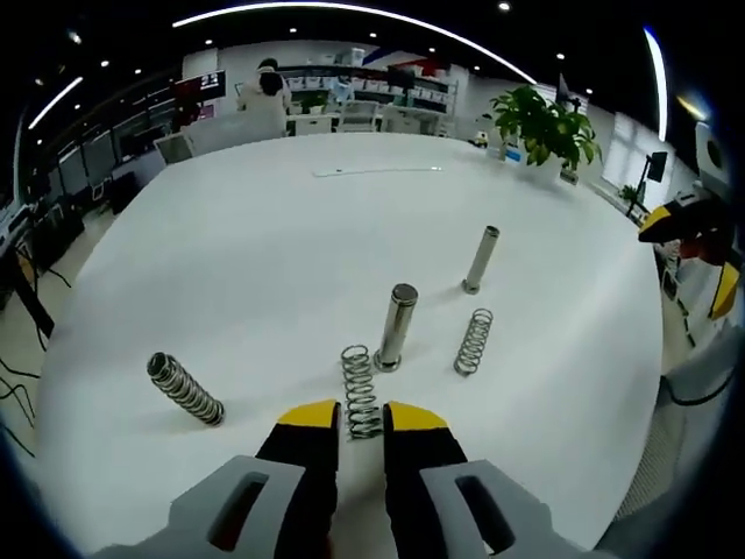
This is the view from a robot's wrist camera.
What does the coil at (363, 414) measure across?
From the image, the width of the coil at (363, 414) is estimated at 0.016 m.
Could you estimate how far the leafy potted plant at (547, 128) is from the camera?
From the lens, the leafy potted plant at (547, 128) is about 0.450 m away.
